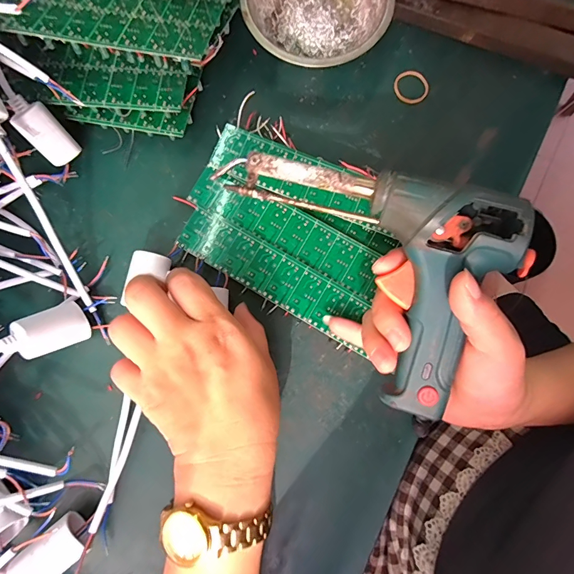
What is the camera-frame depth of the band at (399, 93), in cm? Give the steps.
Edges: (393, 87), (430, 87)
Actual size across the view ≈ 3.4 cm
Apparent size = 430 - 393 = 37 px
Focal length ≈ 370 px
Distance = focal length * actual size / apparent size = 370 * 3.4 / 37 = 34.0 cm
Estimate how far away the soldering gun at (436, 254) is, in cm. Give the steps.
Edges: (234, 159), (437, 422)
Actual size across the view ≈ 21.5 cm
Apparent size = sqrt((437 - 234)^2 + (422 - 159)^2) = 332 px
Distance = focal length * actual size / apparent size = 370 * 21.5 / 332 = 24.0 cm
